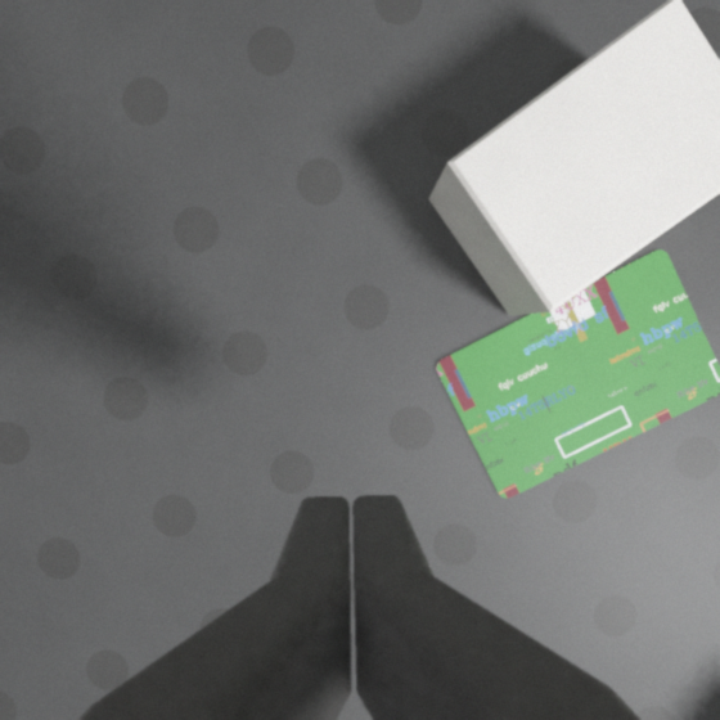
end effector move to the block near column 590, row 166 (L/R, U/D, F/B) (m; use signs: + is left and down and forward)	(-0.062, -0.083, +0.033)
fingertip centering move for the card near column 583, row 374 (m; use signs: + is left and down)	(-0.080, -0.025)
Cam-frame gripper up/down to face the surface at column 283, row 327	up
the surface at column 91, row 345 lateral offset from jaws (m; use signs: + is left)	+0.088
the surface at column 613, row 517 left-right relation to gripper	right
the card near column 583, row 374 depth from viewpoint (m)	0.151
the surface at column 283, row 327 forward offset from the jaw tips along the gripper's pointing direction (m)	0.068
